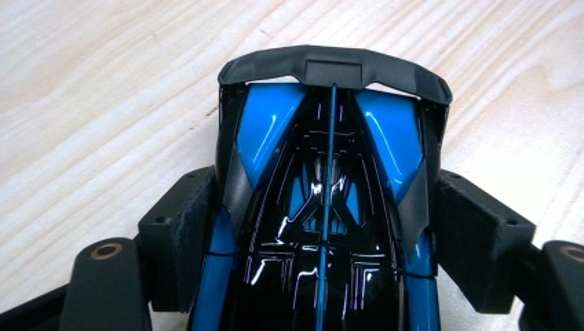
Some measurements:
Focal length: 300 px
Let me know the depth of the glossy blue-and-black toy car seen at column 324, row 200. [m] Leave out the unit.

0.077

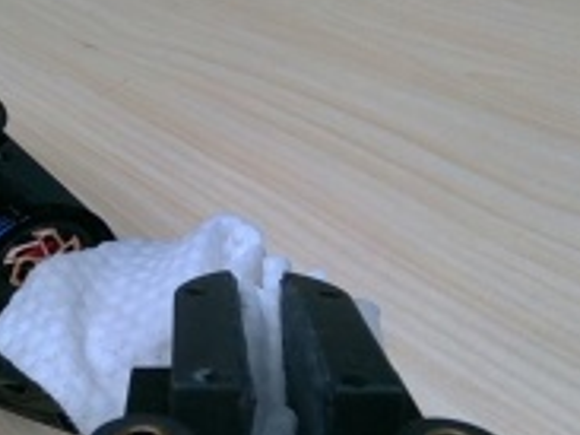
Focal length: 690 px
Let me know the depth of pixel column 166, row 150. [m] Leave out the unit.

0.273

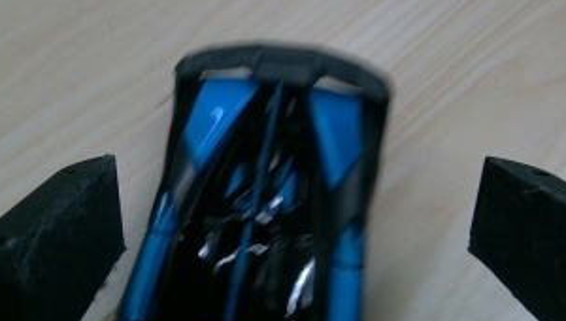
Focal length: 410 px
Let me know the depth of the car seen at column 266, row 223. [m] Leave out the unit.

0.117

